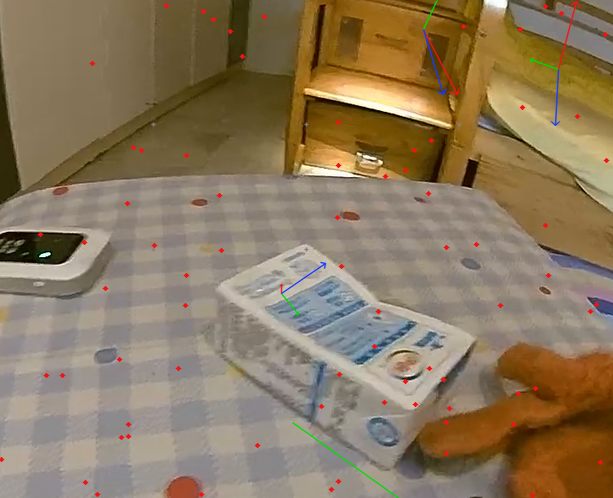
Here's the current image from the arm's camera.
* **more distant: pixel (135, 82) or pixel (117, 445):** pixel (135, 82)
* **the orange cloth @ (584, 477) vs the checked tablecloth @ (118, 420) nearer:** the orange cloth
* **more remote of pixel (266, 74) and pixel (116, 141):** pixel (266, 74)
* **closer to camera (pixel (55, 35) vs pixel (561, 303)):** pixel (561, 303)
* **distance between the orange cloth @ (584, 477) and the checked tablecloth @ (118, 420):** 0.206 metres
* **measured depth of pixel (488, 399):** 0.242 metres
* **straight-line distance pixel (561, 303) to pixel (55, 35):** 1.330 metres
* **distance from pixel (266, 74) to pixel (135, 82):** 1.128 metres
